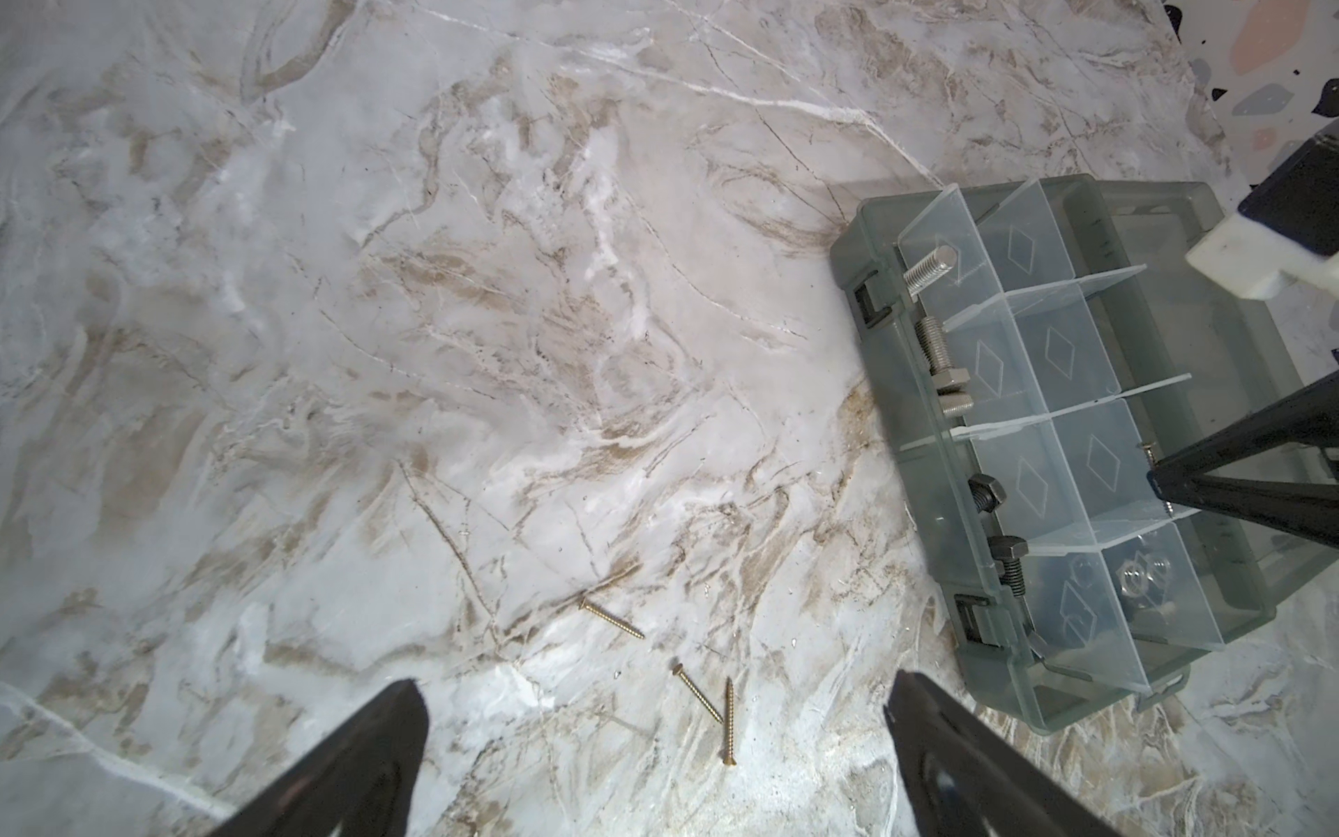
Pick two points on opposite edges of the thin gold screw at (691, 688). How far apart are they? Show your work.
Actual span ~ 3.7 cm
Endpoints: (674, 666), (718, 723)
Apparent span = sqrt((718 - 674)**2 + (723 - 666)**2) = 72 px
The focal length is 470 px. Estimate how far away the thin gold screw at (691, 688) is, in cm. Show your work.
Depth = focal length * actual span / apparent span = 470 * 3.7 / 72 = 24.2 cm
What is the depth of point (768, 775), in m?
0.257
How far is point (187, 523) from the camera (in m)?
0.226
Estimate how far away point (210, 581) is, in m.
0.223
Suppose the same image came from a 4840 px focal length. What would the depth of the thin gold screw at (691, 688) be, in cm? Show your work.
Depth = focal length * actual span / apparent span = 4840 * 3.7 / 72 = 248.7 cm
